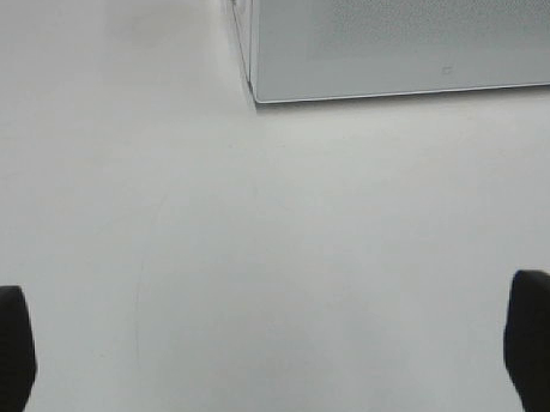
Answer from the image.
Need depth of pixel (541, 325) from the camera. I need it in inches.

4.3 inches.

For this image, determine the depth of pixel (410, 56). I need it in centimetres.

41.0 centimetres.

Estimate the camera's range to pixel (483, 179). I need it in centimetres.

40.5 centimetres.

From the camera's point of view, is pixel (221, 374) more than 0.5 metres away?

Nope.

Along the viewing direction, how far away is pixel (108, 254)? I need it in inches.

14.1 inches.

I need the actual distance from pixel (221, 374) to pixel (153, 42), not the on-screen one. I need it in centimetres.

28.6 centimetres.

